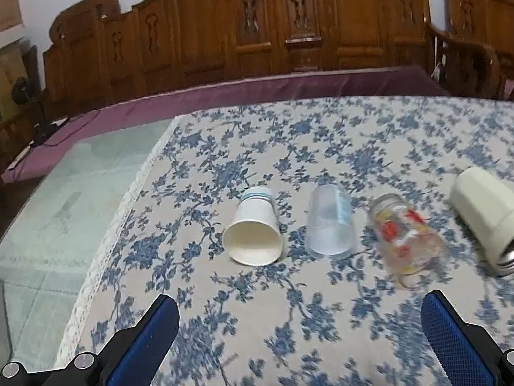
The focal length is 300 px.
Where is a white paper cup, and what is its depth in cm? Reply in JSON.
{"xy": [253, 241], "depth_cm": 34.5}
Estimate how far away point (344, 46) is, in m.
1.199
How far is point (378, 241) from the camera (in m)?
0.378
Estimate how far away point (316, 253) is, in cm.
36.6
